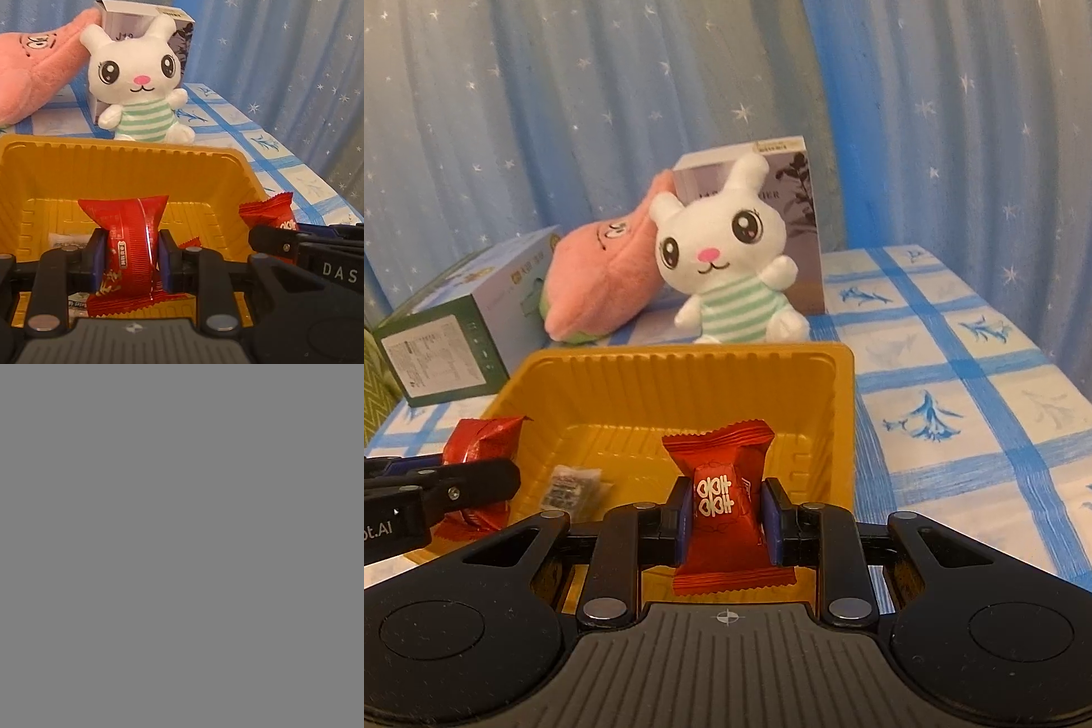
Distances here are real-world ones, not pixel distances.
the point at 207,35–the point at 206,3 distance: 77 mm
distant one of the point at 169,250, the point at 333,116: the point at 333,116
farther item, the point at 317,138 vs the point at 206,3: the point at 317,138
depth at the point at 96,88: 362 mm
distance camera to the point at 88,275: 91 mm
